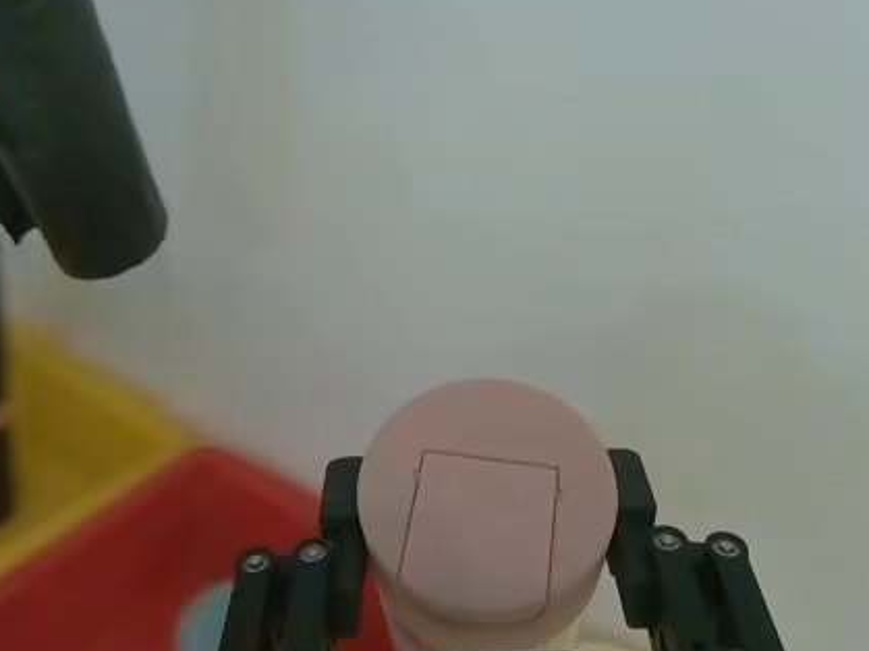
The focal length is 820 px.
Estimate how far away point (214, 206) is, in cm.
39.9
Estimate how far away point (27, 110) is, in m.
0.207
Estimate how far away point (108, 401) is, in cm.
43.1
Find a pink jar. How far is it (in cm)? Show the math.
Position in the image: (486, 535)
Endpoints: (361, 526), (617, 505)
Size in pixels = √((617 − 361)² + (526 − 505)²) = 257 px
Actual size ≈ 4.8 cm
Distance = focal length × actual size / size in pixels = 820 × 4.8 / 257 = 15.3 cm
